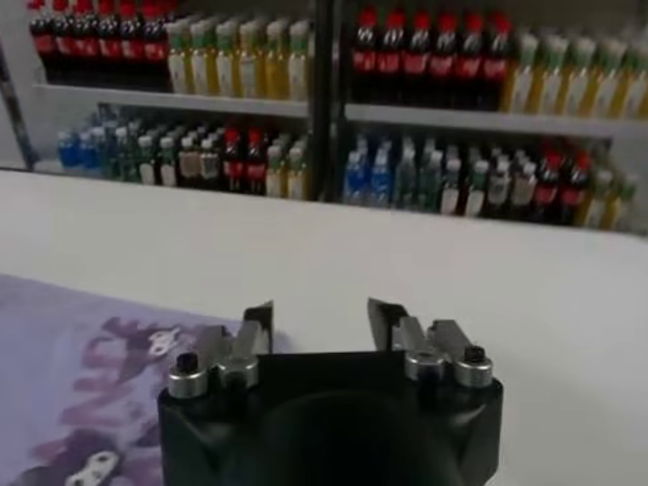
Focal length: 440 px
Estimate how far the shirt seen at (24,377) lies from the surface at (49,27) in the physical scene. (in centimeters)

138.0 cm.

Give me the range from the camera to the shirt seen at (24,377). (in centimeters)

30.9 cm.

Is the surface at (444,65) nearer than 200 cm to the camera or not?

Yes.

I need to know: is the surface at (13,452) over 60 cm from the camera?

No.

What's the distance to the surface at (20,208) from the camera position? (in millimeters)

522 mm.

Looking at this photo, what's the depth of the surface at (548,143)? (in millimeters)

1369 mm.

